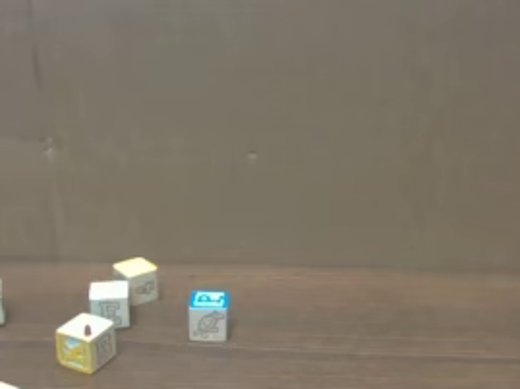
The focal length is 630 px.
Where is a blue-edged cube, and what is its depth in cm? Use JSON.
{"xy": [211, 300], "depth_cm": 49.3}
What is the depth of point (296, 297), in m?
0.58
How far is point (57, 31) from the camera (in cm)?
53.7
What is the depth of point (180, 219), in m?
0.61
